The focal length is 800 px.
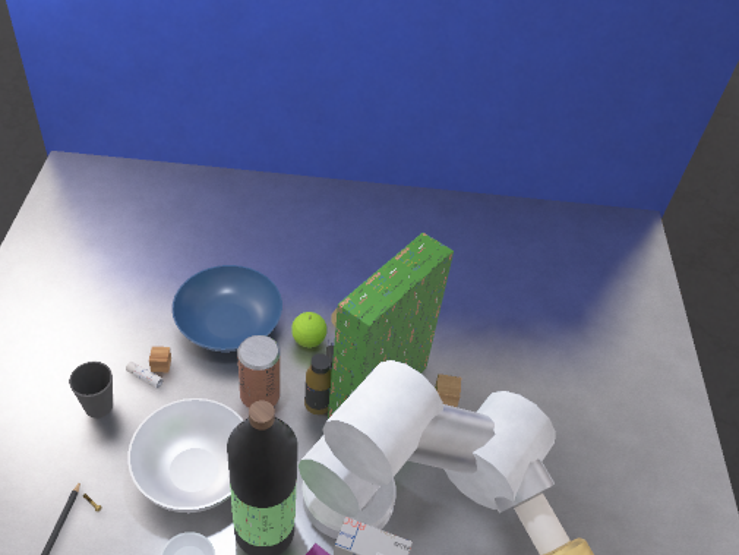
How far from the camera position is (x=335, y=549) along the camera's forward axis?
0.964 metres

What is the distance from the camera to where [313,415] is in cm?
129.3

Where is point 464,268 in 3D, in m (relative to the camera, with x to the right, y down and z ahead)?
(0.179, -0.017, 1.542)

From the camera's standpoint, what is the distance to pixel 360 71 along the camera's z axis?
1.489 m

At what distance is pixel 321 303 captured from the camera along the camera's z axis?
145.2 cm

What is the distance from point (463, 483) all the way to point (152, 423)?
0.474m

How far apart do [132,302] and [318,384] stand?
1.345 feet

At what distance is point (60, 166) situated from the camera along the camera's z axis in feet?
5.389

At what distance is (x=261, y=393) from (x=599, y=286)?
68.5 centimetres

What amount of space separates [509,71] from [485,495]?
2.568 feet

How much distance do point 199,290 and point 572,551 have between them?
0.756 metres

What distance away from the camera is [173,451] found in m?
1.219

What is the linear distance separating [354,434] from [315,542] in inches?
11.29

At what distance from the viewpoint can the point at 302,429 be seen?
1.273 meters

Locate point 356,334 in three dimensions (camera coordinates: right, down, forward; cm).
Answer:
(-1.9, 7.8, 109.0)

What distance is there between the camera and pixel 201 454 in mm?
1221

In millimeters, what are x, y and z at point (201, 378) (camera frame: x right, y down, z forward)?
(-281, 169, 1320)

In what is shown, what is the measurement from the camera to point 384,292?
1.099 m
